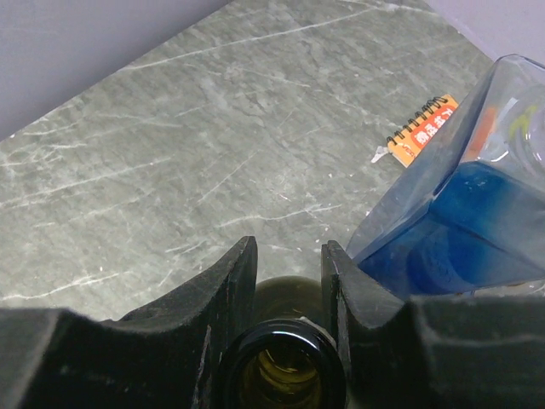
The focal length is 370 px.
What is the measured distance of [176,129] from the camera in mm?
423

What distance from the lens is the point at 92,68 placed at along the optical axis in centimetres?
44.0

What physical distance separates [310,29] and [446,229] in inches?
15.67

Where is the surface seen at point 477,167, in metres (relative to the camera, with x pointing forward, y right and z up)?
(0.112, 0.065, 0.012)

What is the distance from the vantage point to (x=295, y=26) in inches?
18.31

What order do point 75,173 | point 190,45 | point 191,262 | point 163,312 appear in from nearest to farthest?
point 163,312, point 191,262, point 75,173, point 190,45

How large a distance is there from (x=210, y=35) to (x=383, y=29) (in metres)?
0.220

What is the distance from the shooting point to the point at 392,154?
0.406 metres

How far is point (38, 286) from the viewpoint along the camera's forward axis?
0.374 m

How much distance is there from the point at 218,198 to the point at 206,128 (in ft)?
0.278

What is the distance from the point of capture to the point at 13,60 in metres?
0.386

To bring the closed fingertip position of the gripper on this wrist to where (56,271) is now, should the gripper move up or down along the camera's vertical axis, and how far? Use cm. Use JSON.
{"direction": "down", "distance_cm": 4.7}

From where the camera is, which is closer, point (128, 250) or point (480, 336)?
point (480, 336)

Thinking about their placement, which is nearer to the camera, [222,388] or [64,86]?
[222,388]

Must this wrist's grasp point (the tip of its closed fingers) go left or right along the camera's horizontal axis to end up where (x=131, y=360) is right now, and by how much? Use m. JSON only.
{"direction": "left", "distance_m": 0.027}

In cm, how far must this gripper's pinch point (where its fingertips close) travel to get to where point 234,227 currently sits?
24.3

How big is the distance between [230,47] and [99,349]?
462 mm

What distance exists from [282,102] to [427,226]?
1.039 ft

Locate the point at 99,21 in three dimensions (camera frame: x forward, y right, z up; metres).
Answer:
(0.413, -0.186, 0.198)

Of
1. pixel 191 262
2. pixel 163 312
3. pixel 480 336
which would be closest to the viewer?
pixel 480 336

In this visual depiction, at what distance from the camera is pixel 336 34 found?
0.461 meters

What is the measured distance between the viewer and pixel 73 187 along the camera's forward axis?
0.404 m

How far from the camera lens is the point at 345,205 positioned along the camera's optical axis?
0.392 m

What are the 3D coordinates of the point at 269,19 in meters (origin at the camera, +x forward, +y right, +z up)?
(0.469, -0.003, 0.236)

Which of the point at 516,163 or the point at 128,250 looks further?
the point at 128,250

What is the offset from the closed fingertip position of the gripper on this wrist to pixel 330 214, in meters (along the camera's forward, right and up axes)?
(0.240, 0.055, 0.008)

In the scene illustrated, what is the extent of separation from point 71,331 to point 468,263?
0.158 metres
